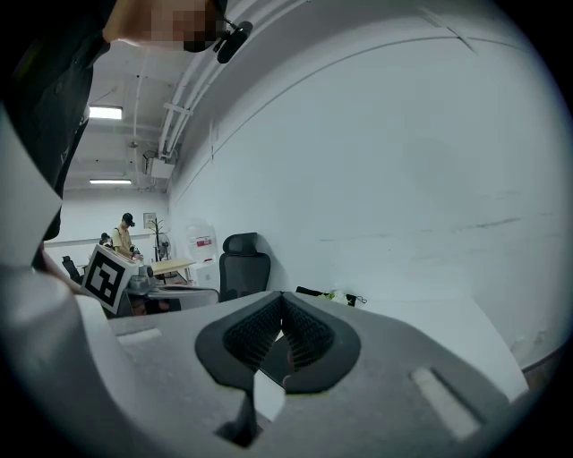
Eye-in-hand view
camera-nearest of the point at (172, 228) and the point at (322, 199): The point at (322, 199)
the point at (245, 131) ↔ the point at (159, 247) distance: 3.778 m
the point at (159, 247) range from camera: 2.902 m
